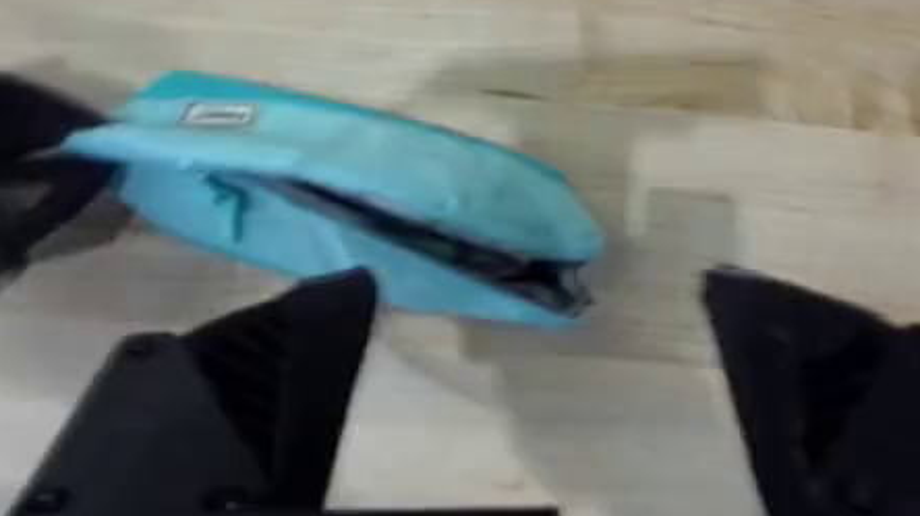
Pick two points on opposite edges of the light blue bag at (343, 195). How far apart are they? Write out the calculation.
Actual size: about 20.4 cm
Endpoints: (101, 126), (583, 264)
Apparent size = sqrt((583 - 101)^2 + (264 - 126)^2) = 501 px
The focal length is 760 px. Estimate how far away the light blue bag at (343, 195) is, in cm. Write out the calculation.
Depth = focal length * actual size / apparent size = 760 * 20.4 / 501 = 30.9 cm
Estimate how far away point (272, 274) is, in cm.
38.8
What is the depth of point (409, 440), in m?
0.402
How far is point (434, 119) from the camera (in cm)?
38.6
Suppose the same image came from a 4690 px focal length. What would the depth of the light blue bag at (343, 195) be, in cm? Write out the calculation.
Depth = focal length * actual size / apparent size = 4690 * 20.4 / 501 = 191.0 cm
